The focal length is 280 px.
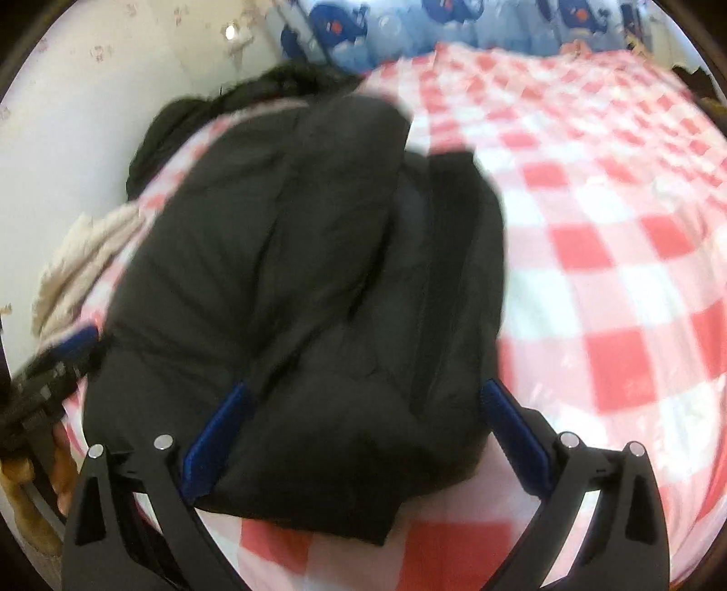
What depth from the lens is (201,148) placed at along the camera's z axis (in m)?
0.629

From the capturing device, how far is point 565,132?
28.9cm

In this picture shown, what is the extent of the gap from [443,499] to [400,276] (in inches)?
4.90

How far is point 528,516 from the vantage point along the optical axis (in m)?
0.095

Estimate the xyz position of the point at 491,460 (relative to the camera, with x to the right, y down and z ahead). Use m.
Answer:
(0.070, 0.086, 0.123)

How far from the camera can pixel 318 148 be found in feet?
0.424

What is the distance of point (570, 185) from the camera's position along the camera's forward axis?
231 millimetres

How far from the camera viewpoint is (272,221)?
12.7 cm

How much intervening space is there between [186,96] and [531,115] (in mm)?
1114

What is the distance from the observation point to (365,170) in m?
0.131

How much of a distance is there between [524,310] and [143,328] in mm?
239

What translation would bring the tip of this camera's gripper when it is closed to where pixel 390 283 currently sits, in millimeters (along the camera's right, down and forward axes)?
(13, -46, 12)

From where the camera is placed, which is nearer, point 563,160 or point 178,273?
point 178,273

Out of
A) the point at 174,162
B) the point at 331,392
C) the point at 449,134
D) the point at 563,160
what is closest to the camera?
the point at 331,392

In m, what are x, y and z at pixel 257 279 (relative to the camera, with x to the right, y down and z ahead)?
(-0.049, -0.011, 0.123)

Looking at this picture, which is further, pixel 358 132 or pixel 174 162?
pixel 174 162

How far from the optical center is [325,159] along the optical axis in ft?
0.420

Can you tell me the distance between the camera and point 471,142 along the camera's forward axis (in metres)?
0.362

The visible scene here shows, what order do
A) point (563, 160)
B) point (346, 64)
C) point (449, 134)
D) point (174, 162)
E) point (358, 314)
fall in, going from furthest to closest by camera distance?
point (346, 64)
point (174, 162)
point (449, 134)
point (563, 160)
point (358, 314)

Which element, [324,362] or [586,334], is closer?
[324,362]

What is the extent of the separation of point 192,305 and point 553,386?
0.209 metres

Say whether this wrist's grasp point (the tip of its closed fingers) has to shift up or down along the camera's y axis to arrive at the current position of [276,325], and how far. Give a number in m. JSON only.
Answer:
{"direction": "up", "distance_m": 0.026}

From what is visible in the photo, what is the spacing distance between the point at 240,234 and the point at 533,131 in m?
0.455

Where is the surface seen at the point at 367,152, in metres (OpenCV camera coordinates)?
(0.002, -0.079, 0.131)

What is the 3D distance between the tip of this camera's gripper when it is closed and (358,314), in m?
0.032

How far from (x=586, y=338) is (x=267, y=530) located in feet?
0.822

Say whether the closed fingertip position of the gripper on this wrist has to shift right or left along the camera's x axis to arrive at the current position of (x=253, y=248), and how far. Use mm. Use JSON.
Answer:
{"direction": "left", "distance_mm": 53}
